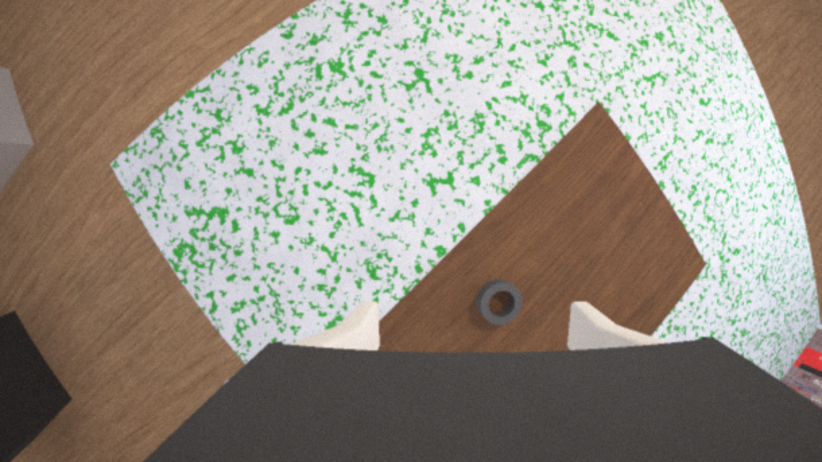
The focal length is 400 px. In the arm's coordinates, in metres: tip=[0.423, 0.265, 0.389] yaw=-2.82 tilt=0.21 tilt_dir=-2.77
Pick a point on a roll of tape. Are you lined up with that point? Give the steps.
Roll of tape: at (508, 310)
Where the gripper would land: (404, 234)
Gap right in the picture ≈ 0.120 m
Gap up in the picture ≈ -0.089 m
Picture right, in the arm's axes = (cos(yaw), sin(yaw)) = (cos(-2.82), sin(-2.82)) = (-0.949, -0.316)
Picture up, in the arm's axes = (-sin(yaw), cos(yaw)) = (0.316, -0.949)
Move = gap right × picture right + gap up × picture up = 0.120 × (-0.949, -0.316) + (-0.089) × (0.316, -0.949) = (-0.142, 0.047) m
Goal = tip + move = (0.423, 0.265) + (-0.142, 0.047) = (0.281, 0.312) m
Length of the move = √((-0.142)² + 0.047²) = 0.150 m
Lined up (within 0.02 m)? 0.150 ≥ 0.02, so no
